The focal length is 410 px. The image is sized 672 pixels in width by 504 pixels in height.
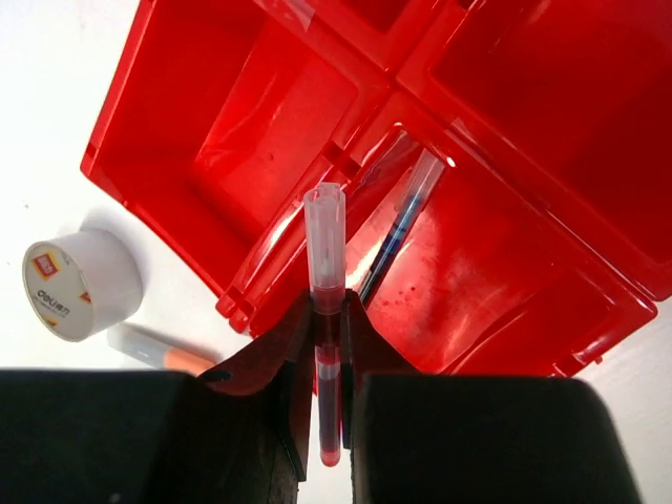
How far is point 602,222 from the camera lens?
133 mm

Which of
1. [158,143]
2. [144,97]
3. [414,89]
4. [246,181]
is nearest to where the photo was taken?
[414,89]

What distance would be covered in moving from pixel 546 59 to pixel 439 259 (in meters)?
0.114

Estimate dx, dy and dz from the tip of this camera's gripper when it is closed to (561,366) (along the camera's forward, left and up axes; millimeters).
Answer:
(3, -86, -25)

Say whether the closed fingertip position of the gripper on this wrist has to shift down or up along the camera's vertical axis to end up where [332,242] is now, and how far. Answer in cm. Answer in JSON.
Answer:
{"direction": "up", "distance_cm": 2.1}

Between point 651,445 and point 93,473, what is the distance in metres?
0.280

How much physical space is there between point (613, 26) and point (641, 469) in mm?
229

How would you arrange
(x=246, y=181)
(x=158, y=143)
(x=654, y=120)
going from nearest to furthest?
(x=654, y=120) < (x=158, y=143) < (x=246, y=181)

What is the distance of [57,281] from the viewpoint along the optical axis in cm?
35.7

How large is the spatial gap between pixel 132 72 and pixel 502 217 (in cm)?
20.2

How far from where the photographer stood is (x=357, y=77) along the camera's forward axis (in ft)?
0.500

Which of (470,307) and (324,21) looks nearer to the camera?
(324,21)

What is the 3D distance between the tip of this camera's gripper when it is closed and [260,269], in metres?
0.059

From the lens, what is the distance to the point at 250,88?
258 millimetres

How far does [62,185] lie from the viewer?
35.5cm

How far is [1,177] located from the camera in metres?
0.386

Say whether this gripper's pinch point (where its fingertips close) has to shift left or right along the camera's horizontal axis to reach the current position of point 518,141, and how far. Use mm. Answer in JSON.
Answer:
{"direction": "right", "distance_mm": 64}

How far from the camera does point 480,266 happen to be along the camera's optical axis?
0.755 ft

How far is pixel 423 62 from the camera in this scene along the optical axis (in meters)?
0.142

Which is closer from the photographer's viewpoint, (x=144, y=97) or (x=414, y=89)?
(x=414, y=89)

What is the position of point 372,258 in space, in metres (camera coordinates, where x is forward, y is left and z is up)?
(0.255, -0.017, -0.006)

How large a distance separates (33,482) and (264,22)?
257mm

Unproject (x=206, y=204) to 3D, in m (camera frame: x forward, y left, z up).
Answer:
(0.290, 0.098, 0.032)

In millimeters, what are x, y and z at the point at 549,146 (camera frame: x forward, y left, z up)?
(198, -99, 50)

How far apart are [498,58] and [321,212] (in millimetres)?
145

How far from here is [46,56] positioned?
0.323 metres

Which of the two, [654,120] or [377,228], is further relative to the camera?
[377,228]
